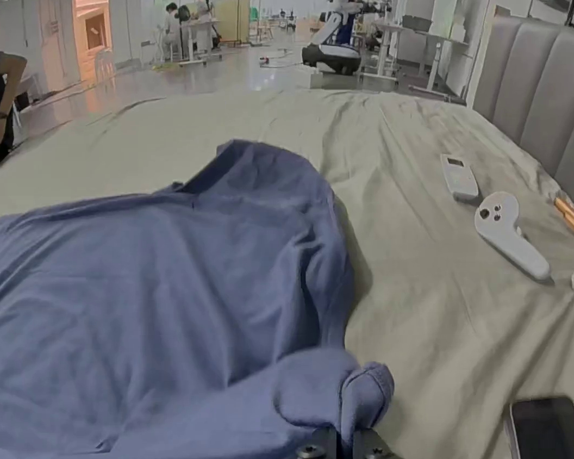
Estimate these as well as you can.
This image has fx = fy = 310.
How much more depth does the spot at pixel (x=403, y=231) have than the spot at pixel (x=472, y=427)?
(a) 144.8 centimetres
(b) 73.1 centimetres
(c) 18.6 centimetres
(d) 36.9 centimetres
c
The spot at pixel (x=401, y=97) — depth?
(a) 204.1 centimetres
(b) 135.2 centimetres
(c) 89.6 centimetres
c
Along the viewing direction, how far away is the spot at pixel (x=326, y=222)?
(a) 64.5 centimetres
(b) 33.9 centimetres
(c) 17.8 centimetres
b
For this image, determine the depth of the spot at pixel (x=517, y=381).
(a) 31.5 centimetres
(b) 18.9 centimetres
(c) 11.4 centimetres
b
